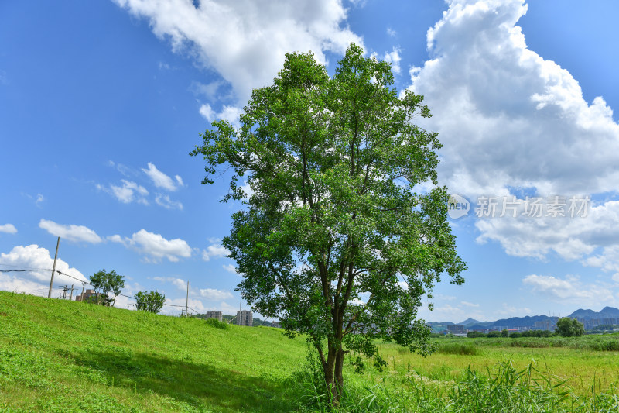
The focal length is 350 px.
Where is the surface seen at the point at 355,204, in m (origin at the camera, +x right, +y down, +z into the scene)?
(2.01, -0.07, 15.42)

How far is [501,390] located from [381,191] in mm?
10447

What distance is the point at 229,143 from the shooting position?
18641 mm

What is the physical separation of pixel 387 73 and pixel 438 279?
36.0 feet

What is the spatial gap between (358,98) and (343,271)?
895 centimetres

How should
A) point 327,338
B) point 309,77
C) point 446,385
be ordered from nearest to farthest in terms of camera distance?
1. point 446,385
2. point 327,338
3. point 309,77

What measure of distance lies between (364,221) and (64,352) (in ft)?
52.8

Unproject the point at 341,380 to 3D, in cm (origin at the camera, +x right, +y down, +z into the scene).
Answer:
(158, 850, 1733)

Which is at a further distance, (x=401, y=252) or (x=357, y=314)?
(x=357, y=314)

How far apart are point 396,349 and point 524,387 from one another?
2089 inches

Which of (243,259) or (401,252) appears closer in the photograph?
(401,252)

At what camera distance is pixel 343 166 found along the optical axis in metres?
16.2

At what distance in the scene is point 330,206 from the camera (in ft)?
51.6

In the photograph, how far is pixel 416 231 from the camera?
15.9m

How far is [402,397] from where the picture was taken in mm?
11453

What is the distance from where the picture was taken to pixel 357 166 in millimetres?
19047

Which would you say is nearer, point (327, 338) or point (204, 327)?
point (327, 338)

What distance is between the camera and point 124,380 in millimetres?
15703

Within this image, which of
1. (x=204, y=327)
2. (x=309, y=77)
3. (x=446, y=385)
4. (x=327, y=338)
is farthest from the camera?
(x=204, y=327)

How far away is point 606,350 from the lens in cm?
4647

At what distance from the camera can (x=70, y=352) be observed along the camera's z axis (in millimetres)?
17969

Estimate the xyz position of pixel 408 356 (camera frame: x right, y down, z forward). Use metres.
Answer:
(12.86, 19.56, 46.03)

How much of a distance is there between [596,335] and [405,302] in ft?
250
